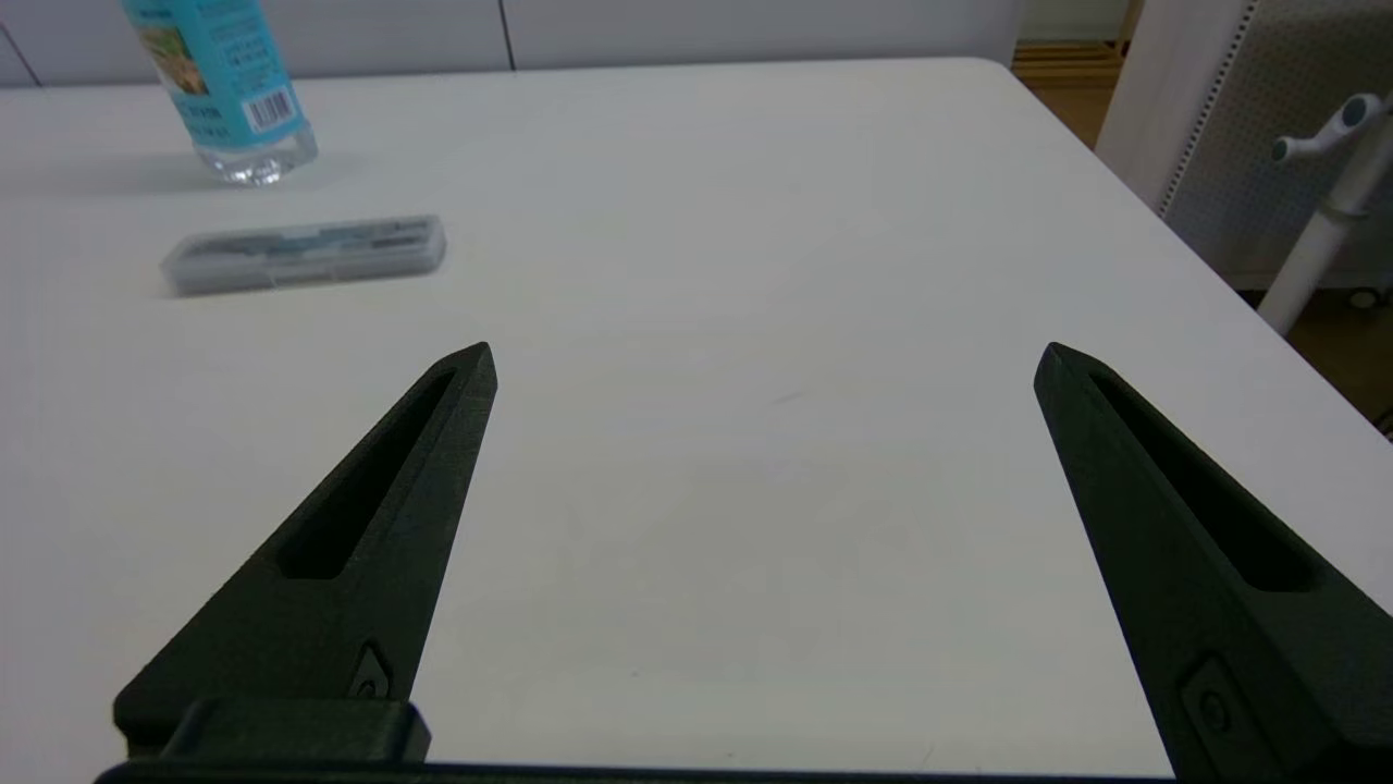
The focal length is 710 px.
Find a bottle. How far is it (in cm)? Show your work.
Location: (205, 36)
Opposite edges: (174, 103), (278, 53)
Apparent size = √((278 - 174)² + (103 - 53)²) = 115 px
Actual size ≈ 6.6 cm
Depth = focal length · actual size / apparent size = 710 · 6.6 / 115 = 40.7 cm
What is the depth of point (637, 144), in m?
0.481
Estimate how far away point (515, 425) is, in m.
0.302
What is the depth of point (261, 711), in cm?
6.6
